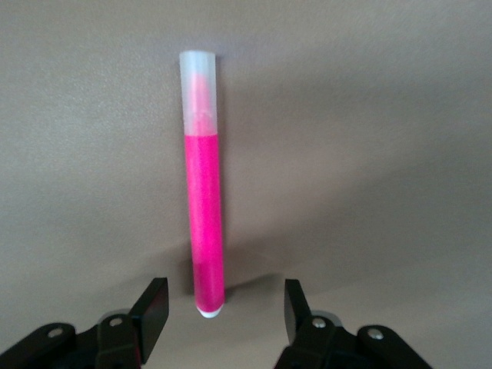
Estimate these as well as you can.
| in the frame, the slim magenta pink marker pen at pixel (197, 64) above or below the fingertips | above |
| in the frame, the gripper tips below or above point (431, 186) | below |
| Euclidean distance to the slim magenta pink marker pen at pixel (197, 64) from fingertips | 11.8 centimetres |
